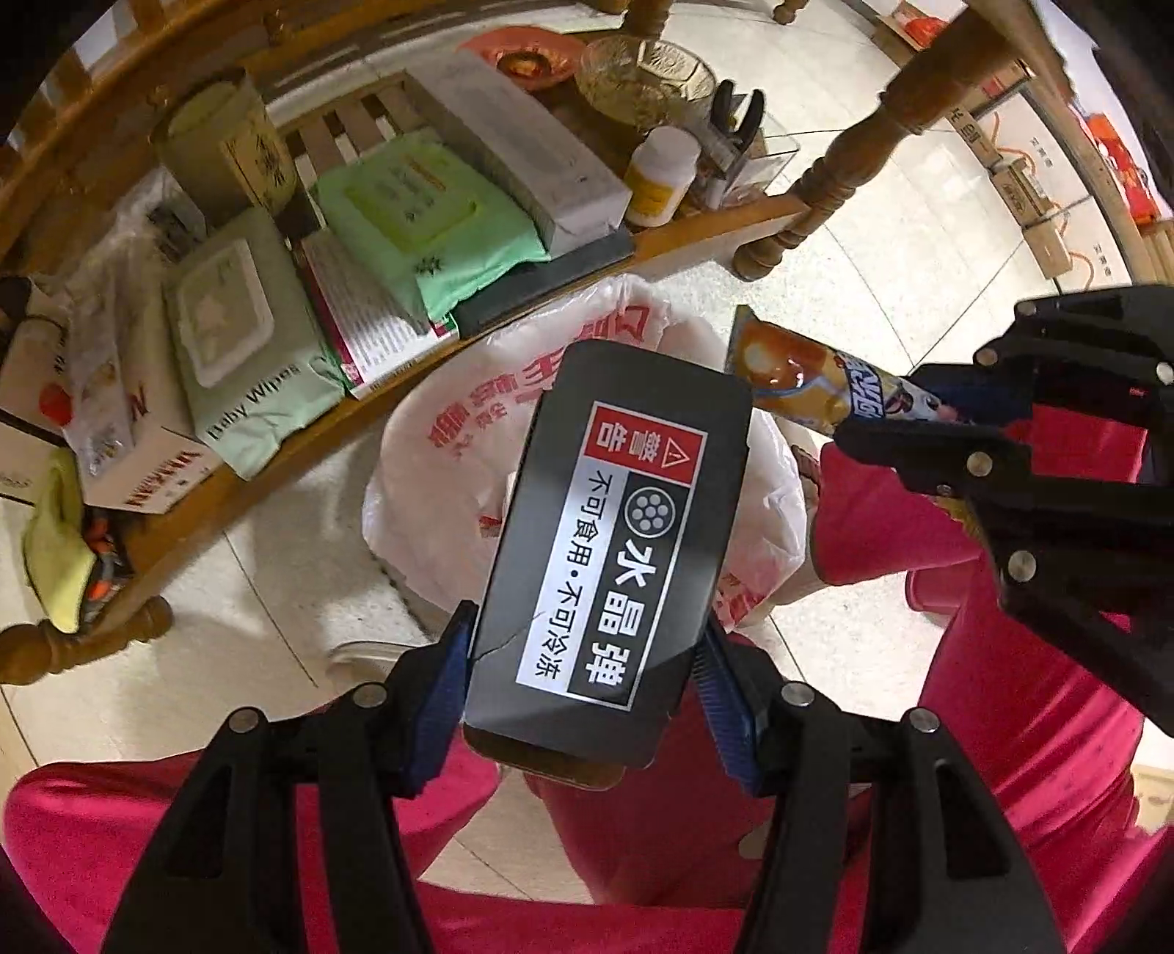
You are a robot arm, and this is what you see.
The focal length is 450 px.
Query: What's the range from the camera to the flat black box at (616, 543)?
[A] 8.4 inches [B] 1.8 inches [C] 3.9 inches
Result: C
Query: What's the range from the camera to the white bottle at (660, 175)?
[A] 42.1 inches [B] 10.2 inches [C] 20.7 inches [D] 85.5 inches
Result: B
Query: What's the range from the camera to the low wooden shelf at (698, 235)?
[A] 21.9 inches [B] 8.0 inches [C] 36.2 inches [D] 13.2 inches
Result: D
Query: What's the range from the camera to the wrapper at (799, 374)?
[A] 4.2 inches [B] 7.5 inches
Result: A
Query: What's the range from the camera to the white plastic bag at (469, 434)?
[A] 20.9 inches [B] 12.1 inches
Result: B
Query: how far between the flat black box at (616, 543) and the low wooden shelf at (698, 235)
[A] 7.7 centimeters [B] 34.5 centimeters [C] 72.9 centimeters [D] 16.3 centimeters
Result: B
